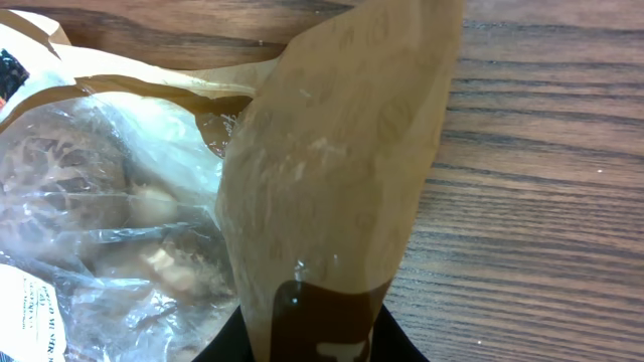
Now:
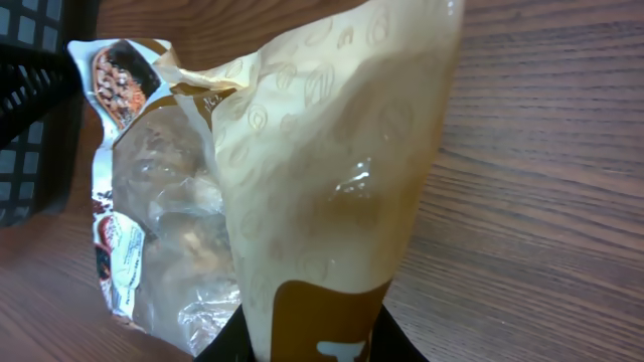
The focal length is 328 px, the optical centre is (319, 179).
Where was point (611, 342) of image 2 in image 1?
out of view
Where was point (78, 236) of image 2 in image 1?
out of view
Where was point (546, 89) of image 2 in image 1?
out of view
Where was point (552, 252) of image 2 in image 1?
[579, 208]
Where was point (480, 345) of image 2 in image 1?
out of view
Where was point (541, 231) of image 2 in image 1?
[558, 168]
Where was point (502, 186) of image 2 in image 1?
[469, 75]
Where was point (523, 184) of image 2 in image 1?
[519, 61]
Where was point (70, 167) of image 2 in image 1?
out of view
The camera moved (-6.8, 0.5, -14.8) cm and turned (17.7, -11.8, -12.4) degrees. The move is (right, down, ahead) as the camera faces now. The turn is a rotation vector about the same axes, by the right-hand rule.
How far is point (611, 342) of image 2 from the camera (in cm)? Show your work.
Match in image 1: out of view, so can't triangulate
Estimated depth ≈ 20.6 cm
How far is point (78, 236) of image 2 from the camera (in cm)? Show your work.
Match in image 1: out of view, so can't triangulate
Estimated depth ≈ 42.3 cm
